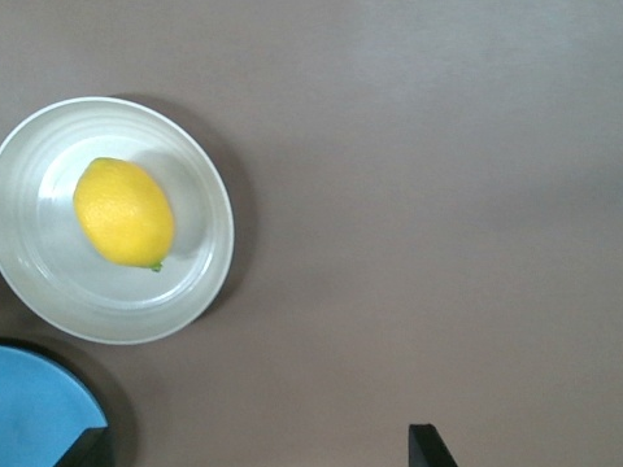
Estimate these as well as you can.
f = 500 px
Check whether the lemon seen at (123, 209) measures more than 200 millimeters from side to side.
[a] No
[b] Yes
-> a
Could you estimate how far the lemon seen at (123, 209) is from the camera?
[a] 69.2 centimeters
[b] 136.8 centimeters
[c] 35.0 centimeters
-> c
